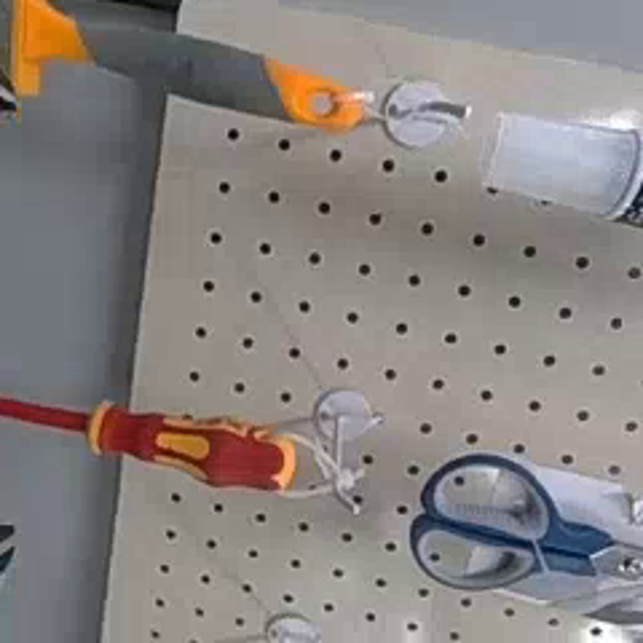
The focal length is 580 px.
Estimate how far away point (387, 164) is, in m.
0.31
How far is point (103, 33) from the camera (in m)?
0.22
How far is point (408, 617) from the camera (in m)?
0.39
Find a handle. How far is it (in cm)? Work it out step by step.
Pixel: (221, 448)
Edges: (91, 435), (292, 462)
Span in the image = sqrt((292 - 91)^2 + (462 - 435)^2) = 203 px
Actual span: about 9.5 cm
Depth = focal length * actual span / span in the image = 580 * 9.5 / 203 = 27.1 cm
